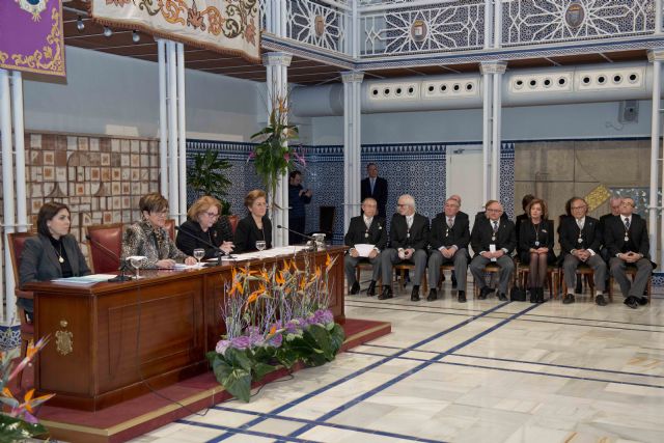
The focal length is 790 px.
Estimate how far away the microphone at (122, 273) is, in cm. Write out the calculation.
Opposite edges: (87, 235), (123, 281)
Physical span parallel to the image plane ≈ 33.8 cm
Apparent span = √((123 - 87)² + (281 - 235)²) = 58 px
Depth = focal length · physical span / apparent span = 790 · 33.8 / 58 = 460.4 cm
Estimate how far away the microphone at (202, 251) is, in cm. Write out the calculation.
Opposite edges: (176, 227), (225, 255)
Physical span parallel to the image plane ≈ 38.3 cm
Apparent span = √((225 - 176)² + (255 - 227)²) = 56 px
Depth = focal length · physical span / apparent span = 790 · 38.3 / 56 = 540.3 cm
